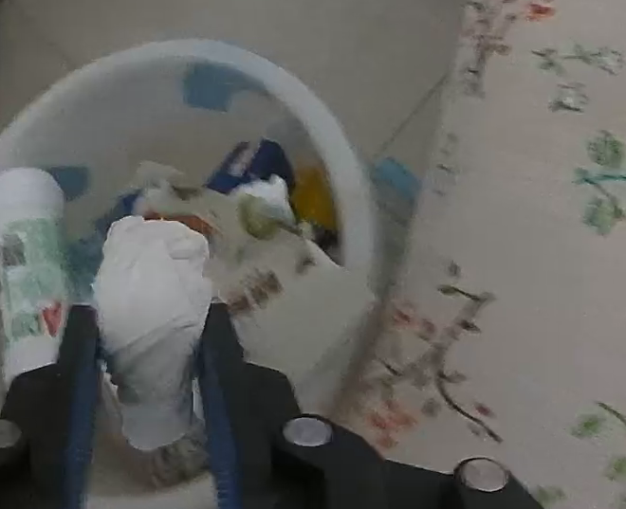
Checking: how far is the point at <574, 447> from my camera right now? 5 inches
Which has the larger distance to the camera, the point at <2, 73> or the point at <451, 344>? The point at <2, 73>
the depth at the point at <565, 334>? 5 inches
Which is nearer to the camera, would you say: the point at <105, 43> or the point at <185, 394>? The point at <185, 394>
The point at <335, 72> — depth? 22 inches
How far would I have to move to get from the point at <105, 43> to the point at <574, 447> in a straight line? 29 inches
